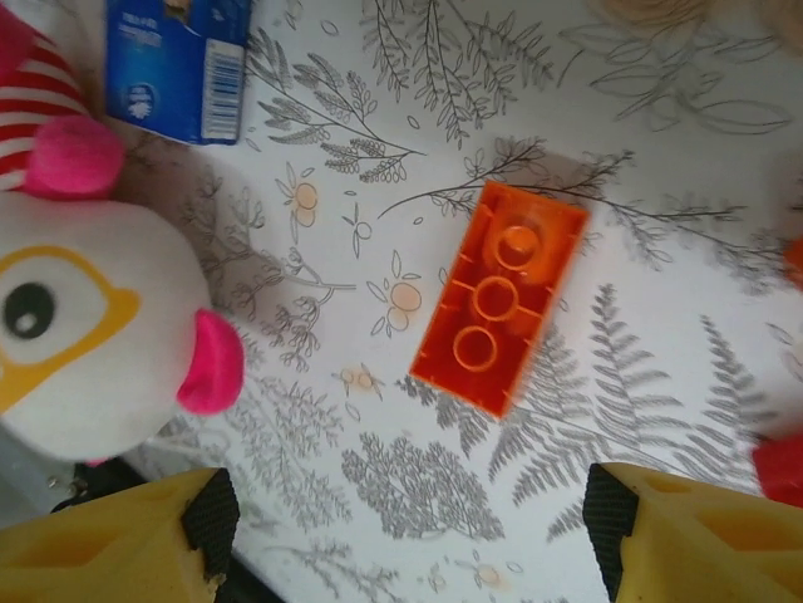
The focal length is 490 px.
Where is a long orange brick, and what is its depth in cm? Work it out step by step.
Position in the image: (499, 297)
Edges: (455, 395), (539, 196)
Span in pixels = √((539 - 455)² + (395 - 196)²) = 216 px
Real span ≈ 6.3 cm
Depth = focal length × real span / span in pixels = 490 × 6.3 / 216 = 14.3 cm
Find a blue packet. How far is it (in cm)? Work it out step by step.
Position in the image: (176, 63)
Edges: (106, 70), (244, 73)
Span in pixels = √((244 - 106)² + (73 - 70)²) = 138 px
Real span ≈ 5.4 cm
Depth = focal length × real span / span in pixels = 490 × 5.4 / 138 = 19.2 cm
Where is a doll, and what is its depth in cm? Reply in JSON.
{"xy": [87, 327], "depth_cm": 17.3}
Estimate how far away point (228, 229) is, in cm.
22.1
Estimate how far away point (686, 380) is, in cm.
15.0
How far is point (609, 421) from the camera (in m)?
0.164
